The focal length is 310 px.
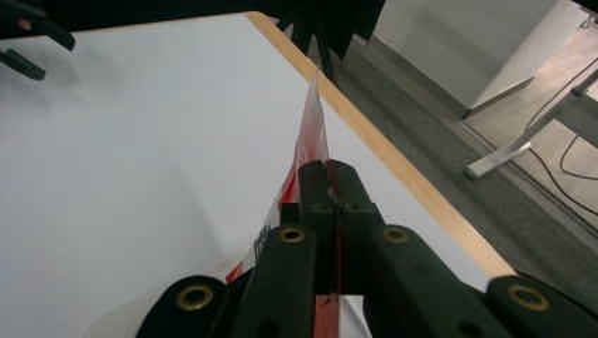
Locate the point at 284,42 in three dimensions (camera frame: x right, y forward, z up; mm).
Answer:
(-28, 611, 251)

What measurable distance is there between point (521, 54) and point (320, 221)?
1766 millimetres

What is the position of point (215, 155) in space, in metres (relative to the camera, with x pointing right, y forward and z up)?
(-0.111, 0.409, 0.017)

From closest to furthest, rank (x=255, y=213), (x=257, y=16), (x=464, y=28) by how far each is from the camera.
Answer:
(x=255, y=213) < (x=257, y=16) < (x=464, y=28)

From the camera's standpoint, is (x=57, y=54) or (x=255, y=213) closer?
(x=255, y=213)

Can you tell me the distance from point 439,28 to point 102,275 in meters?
1.76

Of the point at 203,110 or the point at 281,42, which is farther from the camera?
the point at 281,42

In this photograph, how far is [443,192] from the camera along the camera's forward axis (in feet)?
4.33

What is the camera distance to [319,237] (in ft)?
0.27

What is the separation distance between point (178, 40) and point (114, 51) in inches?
4.12

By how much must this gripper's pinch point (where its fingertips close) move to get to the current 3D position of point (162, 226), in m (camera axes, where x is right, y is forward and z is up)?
(-0.159, 0.226, -0.057)

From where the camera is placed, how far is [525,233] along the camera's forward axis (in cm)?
127.1

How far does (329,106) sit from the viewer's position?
510 mm

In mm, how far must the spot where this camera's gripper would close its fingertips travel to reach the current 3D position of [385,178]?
353

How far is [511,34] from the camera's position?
1.33m

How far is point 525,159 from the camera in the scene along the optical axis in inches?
60.65

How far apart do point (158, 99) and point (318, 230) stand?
1.445ft

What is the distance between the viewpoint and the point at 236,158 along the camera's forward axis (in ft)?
1.35

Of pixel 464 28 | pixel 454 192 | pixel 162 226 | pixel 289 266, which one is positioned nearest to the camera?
pixel 289 266

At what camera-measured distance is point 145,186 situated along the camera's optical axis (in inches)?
14.29

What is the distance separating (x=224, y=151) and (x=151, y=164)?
9.2 cm

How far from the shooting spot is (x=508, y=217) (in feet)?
4.27

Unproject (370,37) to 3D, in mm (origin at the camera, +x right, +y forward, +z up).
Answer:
(456, 1940, 835)

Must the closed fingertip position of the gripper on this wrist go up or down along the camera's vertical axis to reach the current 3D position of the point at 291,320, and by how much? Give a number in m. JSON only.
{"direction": "down", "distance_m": 0.018}

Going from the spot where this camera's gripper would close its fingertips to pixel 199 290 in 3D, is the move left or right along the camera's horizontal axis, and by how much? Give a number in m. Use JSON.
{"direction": "left", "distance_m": 0.028}

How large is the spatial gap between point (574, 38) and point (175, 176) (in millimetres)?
3608

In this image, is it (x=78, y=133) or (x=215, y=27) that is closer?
(x=78, y=133)
